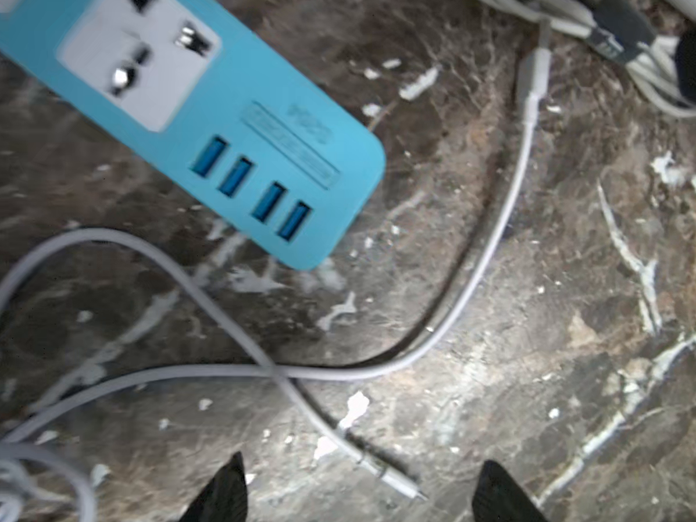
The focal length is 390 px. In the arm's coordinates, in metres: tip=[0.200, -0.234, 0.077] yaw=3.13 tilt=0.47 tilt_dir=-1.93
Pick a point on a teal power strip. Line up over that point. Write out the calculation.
Teal power strip: pixel (142, 71)
Spot straight below the gripper: (326, 385)
Offset right in the image ≈ -0.056 m
Offset up in the image ≈ 0.102 m
Image right, in the arm's axes = (cos(yaw), sin(yaw)) = (cos(3.13), sin(3.13)) = (-1.000, 0.012)
Image up, in the arm's axes = (-sin(yaw), cos(yaw)) = (-0.012, -1.000)
Move = offset right × image right + offset up × image up = -0.056 × (-1.000, 0.012) + 0.102 × (-0.012, -1.000) = (0.055, -0.103) m
Target = tip + move = (0.200, -0.234) + (0.055, -0.103) = (0.255, -0.337) m
Length of the move = √(0.055² + (-0.103)²) = 0.117 m
Lined up to begin with (within 0.02 m)? 0.117 ≥ 0.02, so no
